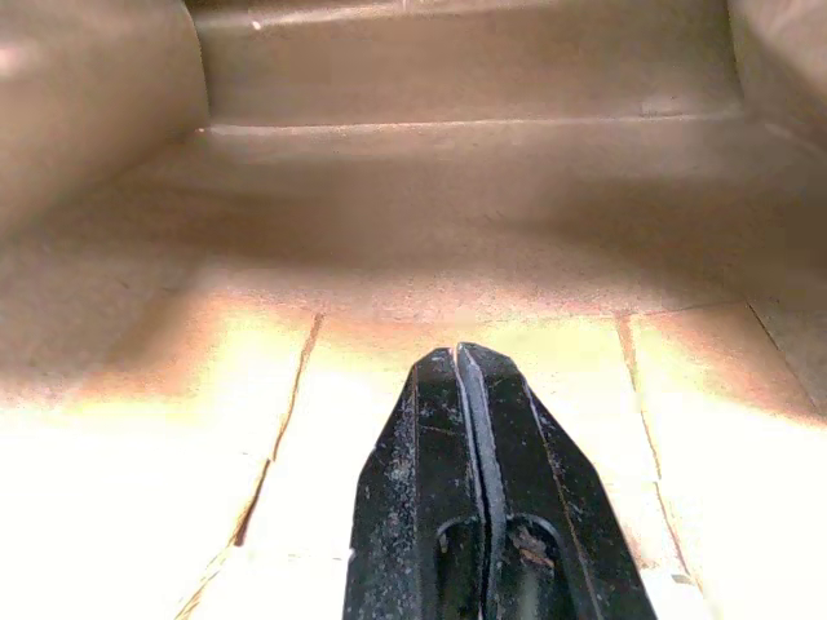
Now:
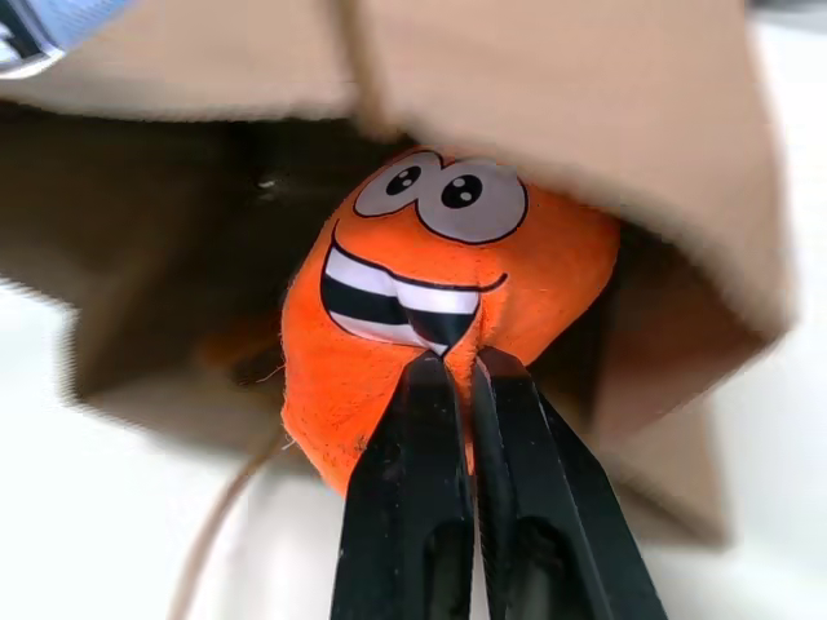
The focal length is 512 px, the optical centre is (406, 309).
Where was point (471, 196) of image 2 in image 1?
out of view
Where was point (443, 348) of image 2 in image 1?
moved
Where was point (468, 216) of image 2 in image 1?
out of view
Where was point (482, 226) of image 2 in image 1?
out of view
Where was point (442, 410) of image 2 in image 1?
on the gripper
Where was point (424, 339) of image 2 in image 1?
moved
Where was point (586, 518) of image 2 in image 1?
on the gripper
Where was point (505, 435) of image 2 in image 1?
on the gripper
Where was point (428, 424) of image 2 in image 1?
on the gripper
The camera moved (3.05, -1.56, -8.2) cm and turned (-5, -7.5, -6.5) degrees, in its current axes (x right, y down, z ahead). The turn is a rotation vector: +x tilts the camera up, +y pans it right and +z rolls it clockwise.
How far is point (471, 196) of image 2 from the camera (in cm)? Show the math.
Same point in image 1: out of view, so can't triangulate
Depth ≈ 11.2 cm
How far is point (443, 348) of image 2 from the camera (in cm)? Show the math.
Same point in image 1: it moved, so can't triangulate
Depth ≈ 9.9 cm
